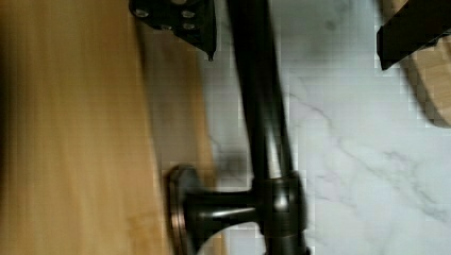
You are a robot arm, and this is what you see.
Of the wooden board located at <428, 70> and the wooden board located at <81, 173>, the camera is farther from the wooden board located at <428, 70>.
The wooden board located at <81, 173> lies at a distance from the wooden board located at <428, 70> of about nine inches.
